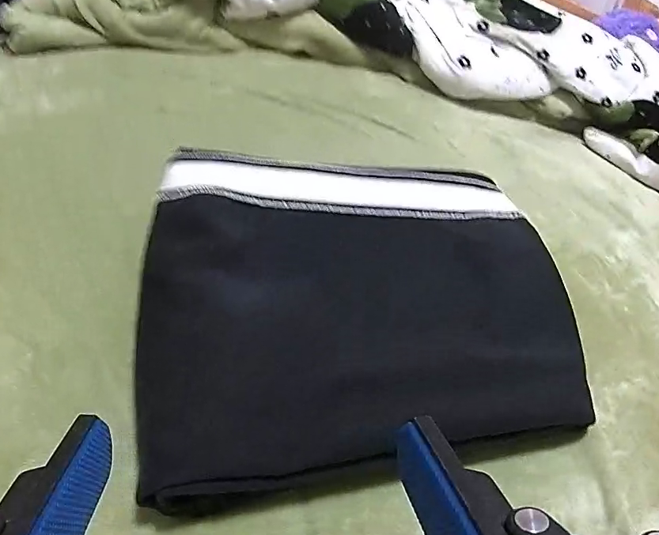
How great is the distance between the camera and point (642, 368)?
0.399 metres

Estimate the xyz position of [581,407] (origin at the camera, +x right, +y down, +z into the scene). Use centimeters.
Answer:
(19.1, 9.8, 31.7)

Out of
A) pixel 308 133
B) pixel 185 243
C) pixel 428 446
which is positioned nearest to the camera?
pixel 428 446

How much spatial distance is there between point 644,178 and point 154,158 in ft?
2.887

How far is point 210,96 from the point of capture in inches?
24.85

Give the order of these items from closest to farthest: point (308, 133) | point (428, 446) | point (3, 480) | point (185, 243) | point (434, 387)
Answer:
1. point (428, 446)
2. point (3, 480)
3. point (434, 387)
4. point (185, 243)
5. point (308, 133)

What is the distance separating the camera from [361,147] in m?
0.594

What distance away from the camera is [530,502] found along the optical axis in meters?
0.274

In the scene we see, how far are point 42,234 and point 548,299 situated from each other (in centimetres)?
42.1

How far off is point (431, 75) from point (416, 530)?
77.6cm

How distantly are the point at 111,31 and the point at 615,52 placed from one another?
3.230 feet

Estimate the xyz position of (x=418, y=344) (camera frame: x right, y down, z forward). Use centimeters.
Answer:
(5.8, 4.9, 30.6)

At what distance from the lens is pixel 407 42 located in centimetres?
81.6

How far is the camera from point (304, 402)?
256mm

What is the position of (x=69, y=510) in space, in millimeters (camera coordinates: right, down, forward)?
(-49, 47, 76)

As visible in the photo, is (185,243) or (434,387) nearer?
(434,387)

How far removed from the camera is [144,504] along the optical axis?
20.1 cm

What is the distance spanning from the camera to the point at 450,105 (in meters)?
0.818

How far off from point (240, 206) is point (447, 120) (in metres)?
0.490

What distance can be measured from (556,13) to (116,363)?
3.431 feet

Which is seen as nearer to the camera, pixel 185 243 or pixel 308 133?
pixel 185 243

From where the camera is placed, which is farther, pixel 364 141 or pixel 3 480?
pixel 364 141

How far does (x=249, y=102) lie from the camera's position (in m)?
0.636
